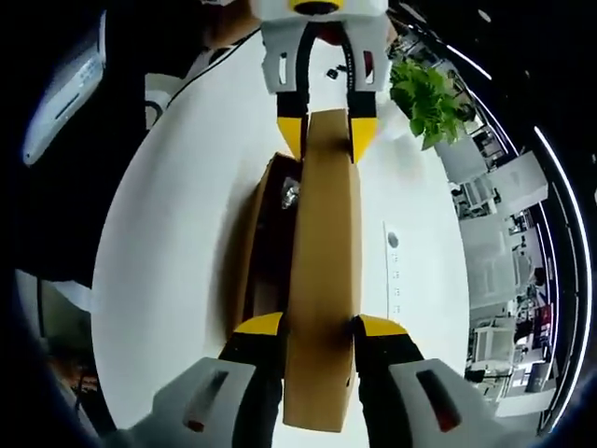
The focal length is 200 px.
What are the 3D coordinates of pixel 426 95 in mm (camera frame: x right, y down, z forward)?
(368, -423, 445)

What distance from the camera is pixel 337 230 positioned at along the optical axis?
0.13m

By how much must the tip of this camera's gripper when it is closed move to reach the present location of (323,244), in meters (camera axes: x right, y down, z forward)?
(-0.004, -0.045, 0.001)

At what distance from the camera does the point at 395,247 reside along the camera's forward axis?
0.46m

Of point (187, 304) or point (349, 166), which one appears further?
point (187, 304)

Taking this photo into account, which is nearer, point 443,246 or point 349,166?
point 349,166

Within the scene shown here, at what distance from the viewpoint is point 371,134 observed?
148mm

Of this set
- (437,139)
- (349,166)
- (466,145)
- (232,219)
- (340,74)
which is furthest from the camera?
(466,145)

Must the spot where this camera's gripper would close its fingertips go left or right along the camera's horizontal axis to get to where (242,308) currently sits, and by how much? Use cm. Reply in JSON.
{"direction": "left", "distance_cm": 9.4}

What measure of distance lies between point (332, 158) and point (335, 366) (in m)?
0.16

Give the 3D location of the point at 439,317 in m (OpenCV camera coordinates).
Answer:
(0.407, 0.286, 0.482)

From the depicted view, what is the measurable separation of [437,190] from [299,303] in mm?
870

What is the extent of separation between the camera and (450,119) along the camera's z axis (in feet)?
1.46

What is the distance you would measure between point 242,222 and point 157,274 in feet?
0.53

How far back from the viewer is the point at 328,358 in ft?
0.32

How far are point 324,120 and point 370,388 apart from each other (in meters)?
0.23

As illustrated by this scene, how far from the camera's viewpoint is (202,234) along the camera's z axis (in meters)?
0.27

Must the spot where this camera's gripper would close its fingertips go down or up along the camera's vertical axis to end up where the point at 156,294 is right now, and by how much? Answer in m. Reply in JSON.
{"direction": "down", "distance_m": 0.038}

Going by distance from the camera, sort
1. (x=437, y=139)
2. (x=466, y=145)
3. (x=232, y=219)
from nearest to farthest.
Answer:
(x=232, y=219)
(x=437, y=139)
(x=466, y=145)

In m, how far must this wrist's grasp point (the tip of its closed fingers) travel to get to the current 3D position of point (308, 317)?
0.02

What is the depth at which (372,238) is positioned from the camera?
1.404 feet

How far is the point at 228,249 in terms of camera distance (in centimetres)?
28.0

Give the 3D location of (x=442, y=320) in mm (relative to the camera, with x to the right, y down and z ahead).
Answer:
(426, 302, 486)

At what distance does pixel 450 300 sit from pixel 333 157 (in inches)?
26.93

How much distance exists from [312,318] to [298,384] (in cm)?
4.4

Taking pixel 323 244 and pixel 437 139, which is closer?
pixel 323 244

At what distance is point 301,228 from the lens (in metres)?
0.14
